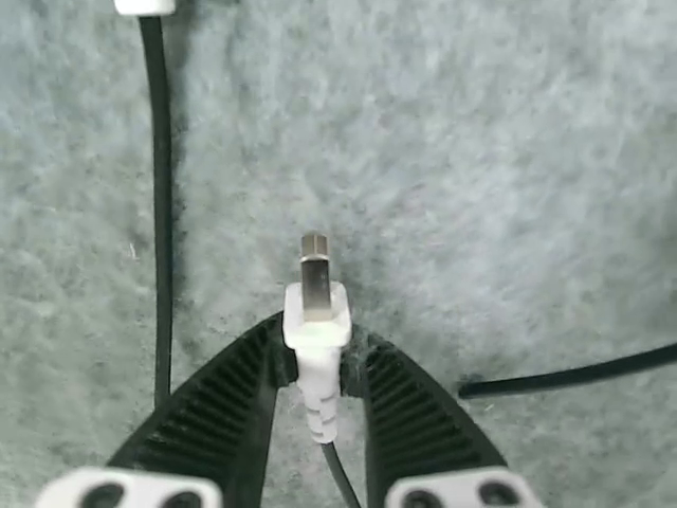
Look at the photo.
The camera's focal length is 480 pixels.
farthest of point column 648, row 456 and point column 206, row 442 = Point column 648, row 456.
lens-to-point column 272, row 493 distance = 18 cm.
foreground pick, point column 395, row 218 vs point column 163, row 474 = Point column 163, row 474.
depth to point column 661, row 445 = 14 cm.
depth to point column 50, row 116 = 12 cm.
